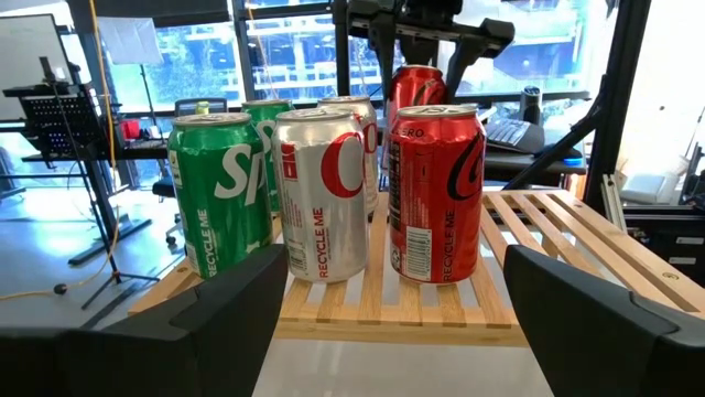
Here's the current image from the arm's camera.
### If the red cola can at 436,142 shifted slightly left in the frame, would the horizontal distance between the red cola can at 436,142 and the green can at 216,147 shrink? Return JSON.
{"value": "yes"}

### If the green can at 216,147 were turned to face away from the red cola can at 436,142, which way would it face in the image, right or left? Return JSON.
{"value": "left"}

